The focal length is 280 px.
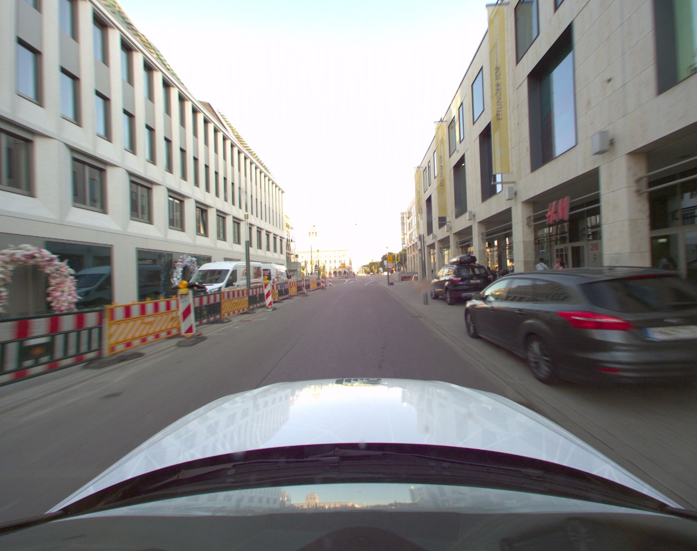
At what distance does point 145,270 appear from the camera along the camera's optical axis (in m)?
17.3

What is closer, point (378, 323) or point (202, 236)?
point (378, 323)

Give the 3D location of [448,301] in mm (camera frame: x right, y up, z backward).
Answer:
(4322, -1113, -12172)

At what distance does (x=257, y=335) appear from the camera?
7580 millimetres

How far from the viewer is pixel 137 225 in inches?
549

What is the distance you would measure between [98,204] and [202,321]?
868cm

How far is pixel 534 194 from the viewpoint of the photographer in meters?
11.3

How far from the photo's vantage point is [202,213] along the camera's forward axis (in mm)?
20170

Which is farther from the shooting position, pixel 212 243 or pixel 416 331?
pixel 212 243

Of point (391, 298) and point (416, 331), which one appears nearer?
point (416, 331)

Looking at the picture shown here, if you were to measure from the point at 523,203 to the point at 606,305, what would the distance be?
11.0m

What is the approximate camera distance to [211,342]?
700cm

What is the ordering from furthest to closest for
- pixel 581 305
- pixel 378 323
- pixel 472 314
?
pixel 378 323 > pixel 472 314 > pixel 581 305

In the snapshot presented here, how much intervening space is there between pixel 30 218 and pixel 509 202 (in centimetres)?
1855

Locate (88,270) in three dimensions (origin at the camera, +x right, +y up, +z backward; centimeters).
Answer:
(-1368, 26, -1521)

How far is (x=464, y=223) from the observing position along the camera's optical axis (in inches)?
771

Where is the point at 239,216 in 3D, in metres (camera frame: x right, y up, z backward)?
(-9.52, 5.14, -24.93)

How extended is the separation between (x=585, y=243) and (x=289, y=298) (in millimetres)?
16140

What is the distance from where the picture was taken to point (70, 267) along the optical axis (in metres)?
10.2

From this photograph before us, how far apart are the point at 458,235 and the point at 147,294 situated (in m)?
21.8

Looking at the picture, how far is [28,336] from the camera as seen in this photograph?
4.25m

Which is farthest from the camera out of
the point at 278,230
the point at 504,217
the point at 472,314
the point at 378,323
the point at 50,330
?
the point at 278,230

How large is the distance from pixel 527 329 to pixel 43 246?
1422cm
